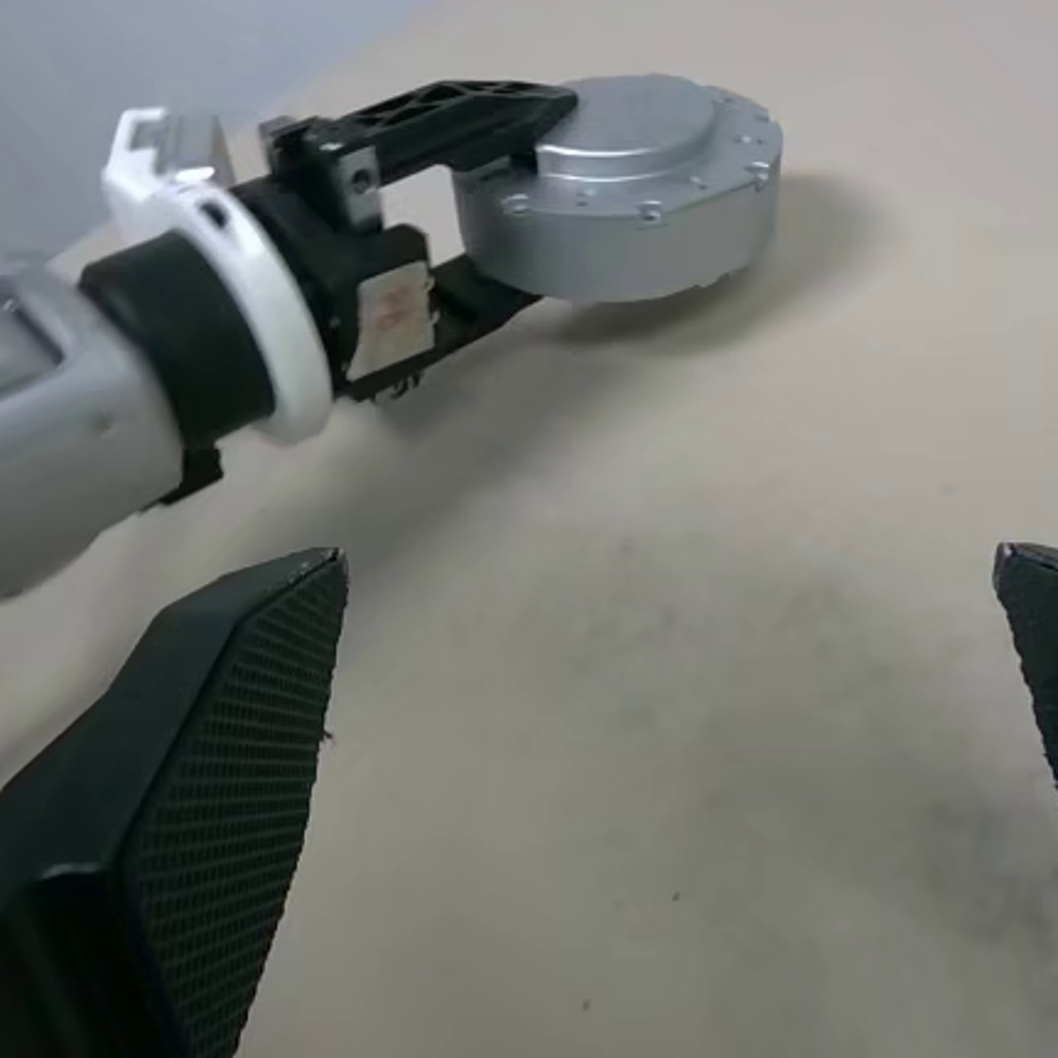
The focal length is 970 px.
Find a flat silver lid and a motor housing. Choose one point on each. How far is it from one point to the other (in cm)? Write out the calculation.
Flat silver lid: at (646, 128), depth ≈ 25.4 cm
Motor housing: at (632, 187), depth ≈ 24.6 cm
Difference across the image ≈ 1.8 cm
Depth difference = 25.4 − 24.6 = 0.8 cm
Total distance = √(difference across the image² + depth difference²) = √(1.8² + 0.8²) = 2.0 cm
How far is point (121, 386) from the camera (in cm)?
19.1
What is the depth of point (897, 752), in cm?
17.0
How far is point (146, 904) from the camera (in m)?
0.058
